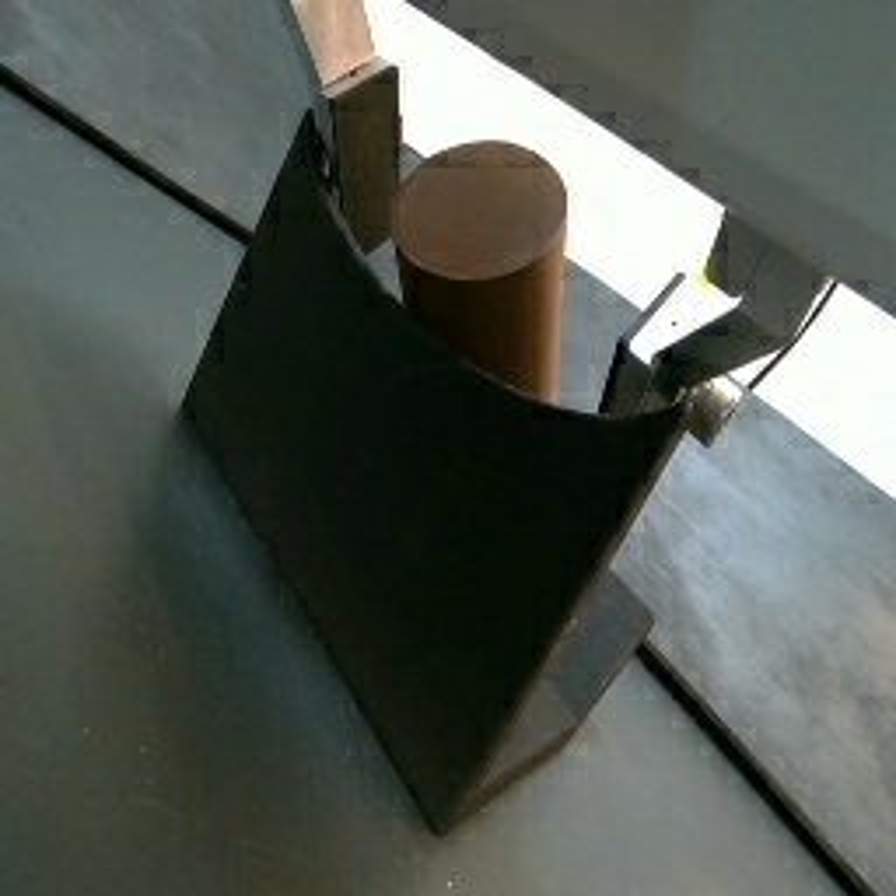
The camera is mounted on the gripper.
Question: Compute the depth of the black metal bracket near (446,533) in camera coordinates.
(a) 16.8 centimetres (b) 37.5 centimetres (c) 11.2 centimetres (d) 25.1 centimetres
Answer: c

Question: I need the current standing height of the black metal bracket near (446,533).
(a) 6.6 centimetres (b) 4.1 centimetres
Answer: a

